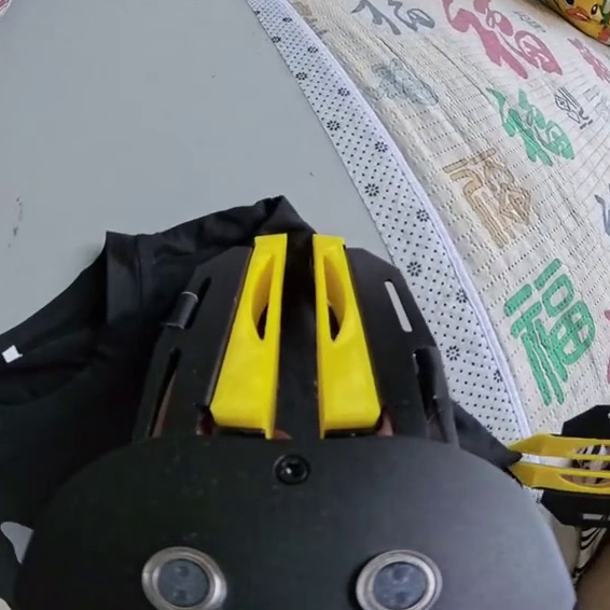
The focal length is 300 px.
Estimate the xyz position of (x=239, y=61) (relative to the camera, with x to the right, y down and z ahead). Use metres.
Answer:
(-0.067, -0.237, 0.230)

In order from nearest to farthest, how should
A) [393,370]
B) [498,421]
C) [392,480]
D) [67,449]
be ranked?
[392,480] → [393,370] → [67,449] → [498,421]

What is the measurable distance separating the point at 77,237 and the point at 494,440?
361mm

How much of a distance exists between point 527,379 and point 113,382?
0.31 metres

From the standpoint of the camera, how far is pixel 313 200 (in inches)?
8.44

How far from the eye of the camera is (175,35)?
0.23 meters

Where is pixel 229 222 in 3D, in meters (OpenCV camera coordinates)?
(-0.052, -0.054, 0.195)

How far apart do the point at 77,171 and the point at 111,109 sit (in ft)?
0.24

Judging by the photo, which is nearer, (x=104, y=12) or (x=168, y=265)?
(x=168, y=265)

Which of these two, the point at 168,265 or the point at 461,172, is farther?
the point at 461,172

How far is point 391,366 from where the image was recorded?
76 mm

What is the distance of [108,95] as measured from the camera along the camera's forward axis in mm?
213

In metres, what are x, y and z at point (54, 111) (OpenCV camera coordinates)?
(-0.271, -0.185, 0.206)

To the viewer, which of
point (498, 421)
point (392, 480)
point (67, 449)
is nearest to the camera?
point (392, 480)

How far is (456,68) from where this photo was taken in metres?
0.26

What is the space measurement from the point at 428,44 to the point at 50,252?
0.47m

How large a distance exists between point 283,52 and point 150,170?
0.19m

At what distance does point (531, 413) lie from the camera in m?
0.21

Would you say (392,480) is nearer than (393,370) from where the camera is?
Yes

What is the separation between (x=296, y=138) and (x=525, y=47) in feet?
1.52

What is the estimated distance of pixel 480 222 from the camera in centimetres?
22.9

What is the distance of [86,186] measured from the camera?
0.656ft

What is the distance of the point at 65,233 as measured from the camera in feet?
0.64
